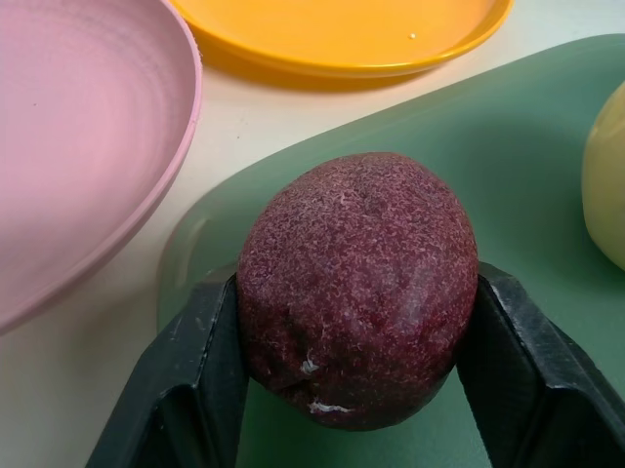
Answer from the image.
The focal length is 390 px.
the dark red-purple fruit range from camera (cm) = 6.9
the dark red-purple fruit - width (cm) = 4.7
